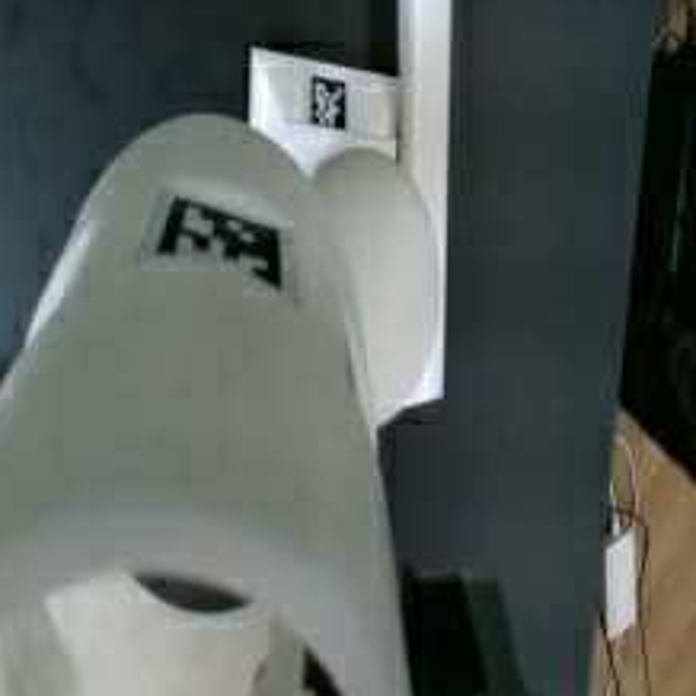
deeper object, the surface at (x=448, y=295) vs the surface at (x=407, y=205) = The surface at (x=448, y=295)
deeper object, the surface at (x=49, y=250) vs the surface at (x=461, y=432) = The surface at (x=461, y=432)
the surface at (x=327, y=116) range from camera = 27.8 centimetres
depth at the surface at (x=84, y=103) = 27.2 centimetres
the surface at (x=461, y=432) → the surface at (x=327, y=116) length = 15.6 centimetres
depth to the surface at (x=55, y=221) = 28.0 centimetres
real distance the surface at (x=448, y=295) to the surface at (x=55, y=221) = 23.4 centimetres
